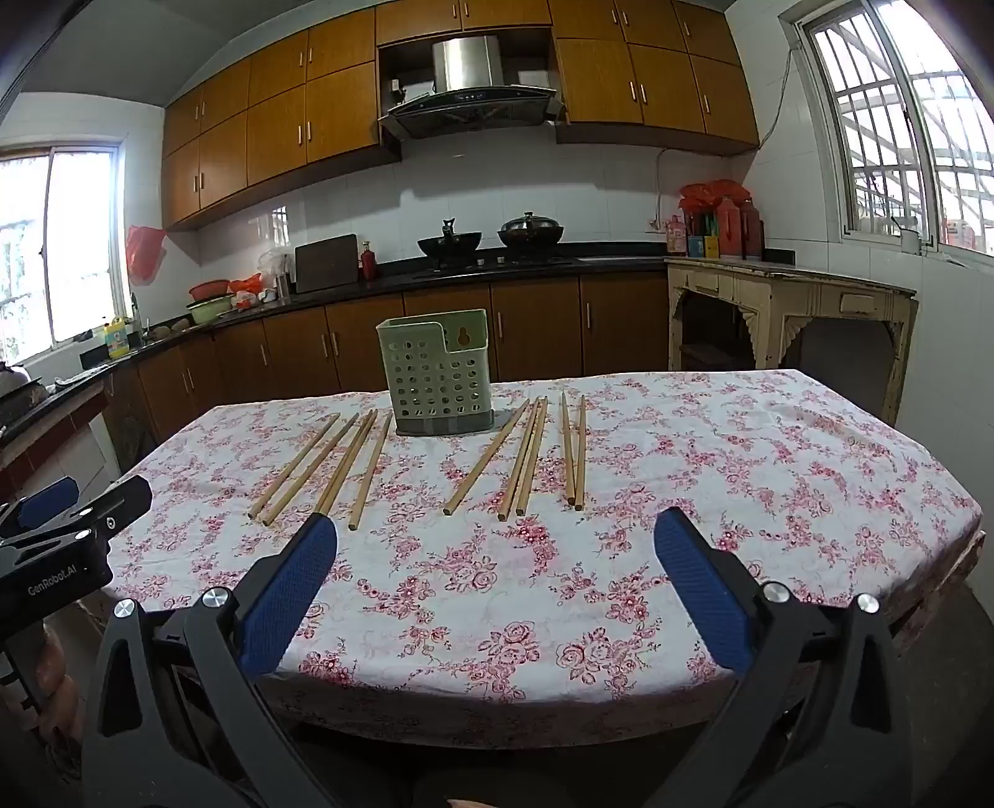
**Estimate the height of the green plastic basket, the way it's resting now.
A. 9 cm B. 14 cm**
B. 14 cm

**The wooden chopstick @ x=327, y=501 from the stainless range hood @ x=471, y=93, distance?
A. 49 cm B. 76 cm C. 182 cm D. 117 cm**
C. 182 cm

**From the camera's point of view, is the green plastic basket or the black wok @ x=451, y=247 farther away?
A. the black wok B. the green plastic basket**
A. the black wok

